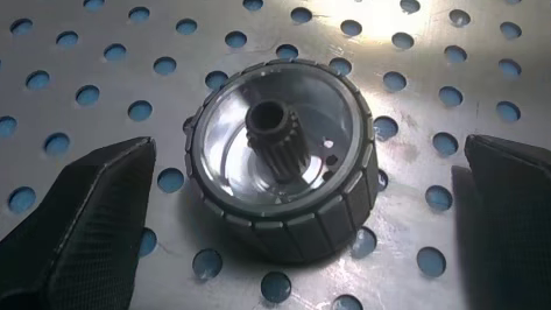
Q: What does the metal roller at 282,157 measure across in m? Number only.
A: 0.039
